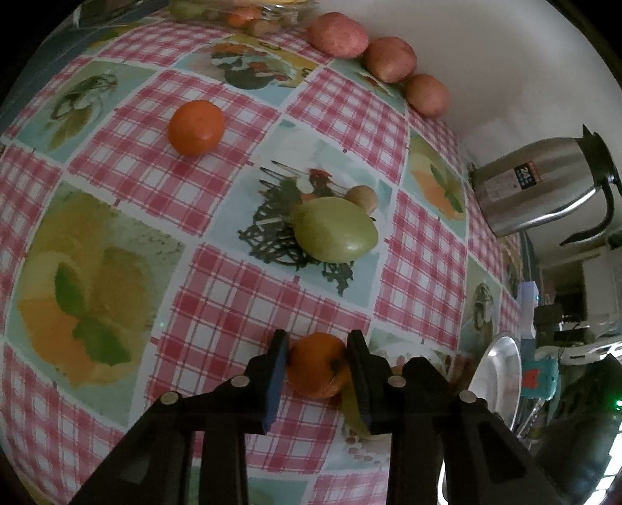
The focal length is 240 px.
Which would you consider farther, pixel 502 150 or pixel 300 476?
pixel 502 150

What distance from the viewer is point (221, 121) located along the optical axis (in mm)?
113

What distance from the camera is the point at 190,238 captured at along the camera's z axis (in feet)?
0.392

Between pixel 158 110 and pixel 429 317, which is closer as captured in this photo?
pixel 158 110

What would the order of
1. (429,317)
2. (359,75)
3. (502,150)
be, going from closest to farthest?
(429,317) < (359,75) < (502,150)

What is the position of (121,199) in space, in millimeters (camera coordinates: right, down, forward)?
(-114, -44, 102)

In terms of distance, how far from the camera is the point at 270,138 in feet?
0.500

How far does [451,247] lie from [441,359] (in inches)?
4.65

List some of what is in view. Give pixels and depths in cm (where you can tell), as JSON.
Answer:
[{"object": "small brown fruit", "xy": [362, 198], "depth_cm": 15.4}, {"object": "steel kettle", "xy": [540, 186]}, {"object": "green fruit", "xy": [335, 229], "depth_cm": 12.3}, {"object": "orange tangerine", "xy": [318, 365], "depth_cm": 11.0}]

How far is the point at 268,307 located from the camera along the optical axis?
0.438 ft

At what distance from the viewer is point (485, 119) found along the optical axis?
0.898 feet

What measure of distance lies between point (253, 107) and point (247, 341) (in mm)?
170

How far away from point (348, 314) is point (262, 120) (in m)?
0.156

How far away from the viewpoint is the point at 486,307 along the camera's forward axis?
24.9cm

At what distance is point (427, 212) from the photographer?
0.710 ft

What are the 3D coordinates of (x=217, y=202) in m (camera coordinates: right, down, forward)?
(-0.058, -0.042, 0.130)

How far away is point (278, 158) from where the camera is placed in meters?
0.153

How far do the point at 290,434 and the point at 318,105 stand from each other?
0.851 feet
